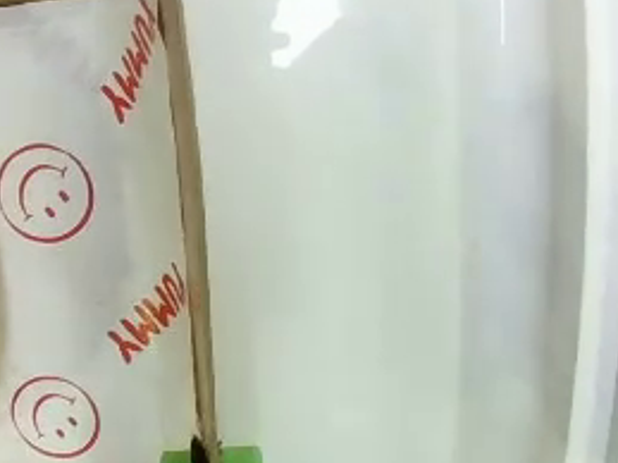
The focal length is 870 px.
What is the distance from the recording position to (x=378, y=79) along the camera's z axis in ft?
0.478

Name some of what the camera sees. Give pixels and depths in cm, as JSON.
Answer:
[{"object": "cardboard box", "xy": [177, 122], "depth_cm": 13.2}]

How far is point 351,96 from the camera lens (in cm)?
14.6

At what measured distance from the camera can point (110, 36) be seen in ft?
0.456

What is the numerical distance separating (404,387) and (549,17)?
0.241 feet

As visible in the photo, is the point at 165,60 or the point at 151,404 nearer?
the point at 165,60

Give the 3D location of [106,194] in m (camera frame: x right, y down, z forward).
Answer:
(-0.035, -0.007, 0.148)

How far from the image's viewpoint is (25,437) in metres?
0.161

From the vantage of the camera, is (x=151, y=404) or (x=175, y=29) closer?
(x=175, y=29)

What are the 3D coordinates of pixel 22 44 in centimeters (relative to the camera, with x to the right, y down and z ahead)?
(-4.8, -3.2, 13.8)

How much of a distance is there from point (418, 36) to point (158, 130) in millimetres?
47

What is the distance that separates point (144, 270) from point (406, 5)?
0.065 metres

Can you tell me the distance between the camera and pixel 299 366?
0.161 m

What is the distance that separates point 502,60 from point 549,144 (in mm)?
16

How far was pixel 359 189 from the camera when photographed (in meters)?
0.151

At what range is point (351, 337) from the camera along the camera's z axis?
16.0cm

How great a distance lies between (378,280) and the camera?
157 millimetres
